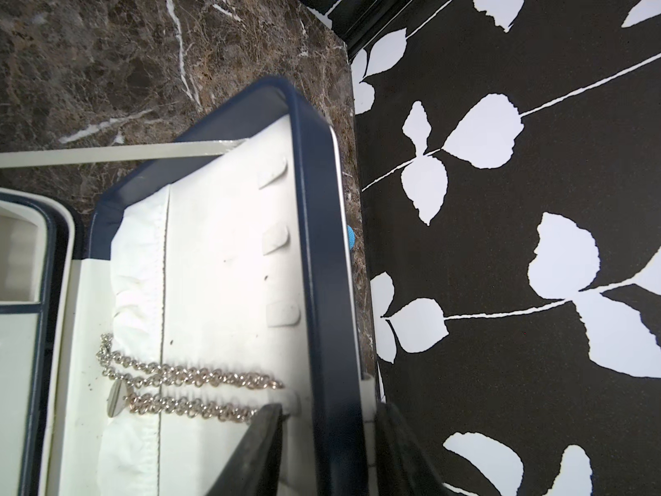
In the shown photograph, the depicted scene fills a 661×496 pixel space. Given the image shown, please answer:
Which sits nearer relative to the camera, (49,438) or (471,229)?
(49,438)

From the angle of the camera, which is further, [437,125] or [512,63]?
[437,125]

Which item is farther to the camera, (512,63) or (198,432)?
(512,63)

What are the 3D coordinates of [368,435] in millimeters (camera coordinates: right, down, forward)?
(12, 54, 84)

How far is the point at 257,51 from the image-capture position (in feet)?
1.318

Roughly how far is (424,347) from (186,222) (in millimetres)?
358

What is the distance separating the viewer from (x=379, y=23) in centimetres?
54.3

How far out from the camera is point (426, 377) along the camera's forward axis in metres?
0.385

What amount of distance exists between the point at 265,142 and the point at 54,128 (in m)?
0.230

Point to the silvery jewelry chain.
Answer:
(189, 377)

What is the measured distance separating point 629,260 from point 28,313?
1.504 feet

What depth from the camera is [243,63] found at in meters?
0.376

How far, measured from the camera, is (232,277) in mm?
115

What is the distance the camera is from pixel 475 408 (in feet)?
1.107

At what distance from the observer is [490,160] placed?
1.212 feet

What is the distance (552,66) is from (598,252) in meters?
0.210

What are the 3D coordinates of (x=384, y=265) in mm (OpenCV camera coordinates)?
(90, 28, 463)

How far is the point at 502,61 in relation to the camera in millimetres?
376
